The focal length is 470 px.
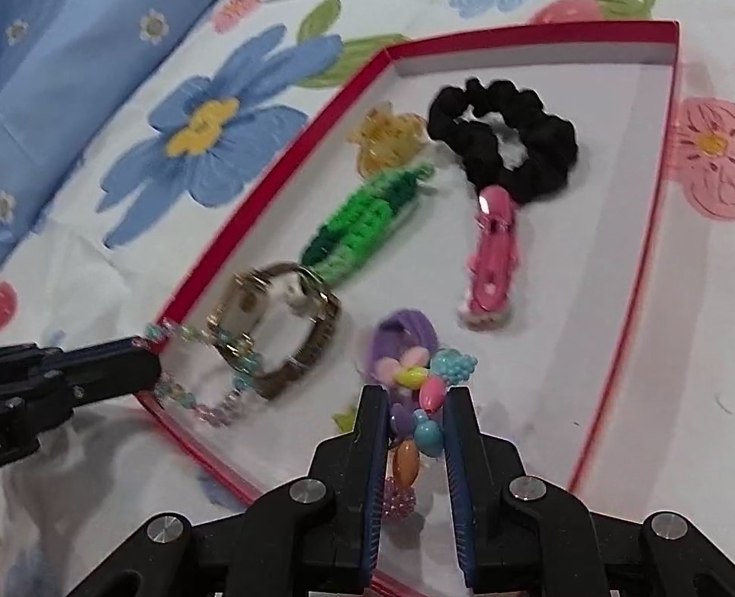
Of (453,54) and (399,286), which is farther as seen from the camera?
(453,54)

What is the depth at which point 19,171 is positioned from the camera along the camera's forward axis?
48.1 centimetres

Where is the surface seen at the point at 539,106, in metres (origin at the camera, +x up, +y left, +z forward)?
(0.096, -0.085, 0.209)

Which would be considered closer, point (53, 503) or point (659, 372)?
point (659, 372)

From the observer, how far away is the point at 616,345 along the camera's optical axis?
14.2 cm

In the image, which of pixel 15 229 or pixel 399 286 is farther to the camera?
pixel 15 229

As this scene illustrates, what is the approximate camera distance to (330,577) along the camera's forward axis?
2.71 inches

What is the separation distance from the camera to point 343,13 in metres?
0.399

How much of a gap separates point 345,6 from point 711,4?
337mm

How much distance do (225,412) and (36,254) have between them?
0.413 m

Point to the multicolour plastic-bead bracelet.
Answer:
(421, 404)

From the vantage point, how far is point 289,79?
1.217 feet

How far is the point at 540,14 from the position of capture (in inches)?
10.84

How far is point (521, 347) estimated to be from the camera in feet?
0.525

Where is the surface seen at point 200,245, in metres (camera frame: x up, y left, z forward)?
(0.034, 0.113, 0.300)

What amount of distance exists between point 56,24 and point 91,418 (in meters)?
0.687

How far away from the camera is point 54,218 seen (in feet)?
1.543

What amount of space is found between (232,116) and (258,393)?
287mm
